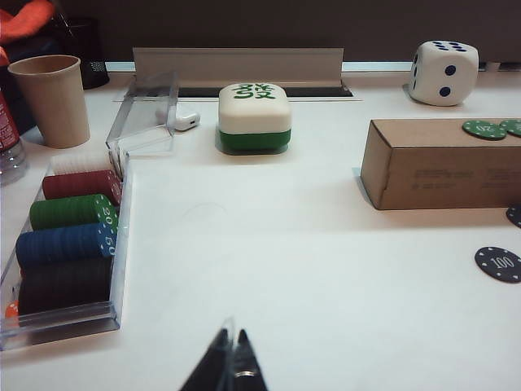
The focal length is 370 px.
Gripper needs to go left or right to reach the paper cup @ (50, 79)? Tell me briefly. From the hand's current position, the paper cup @ (50, 79) is to the left.
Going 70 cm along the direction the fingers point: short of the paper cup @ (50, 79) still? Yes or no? no
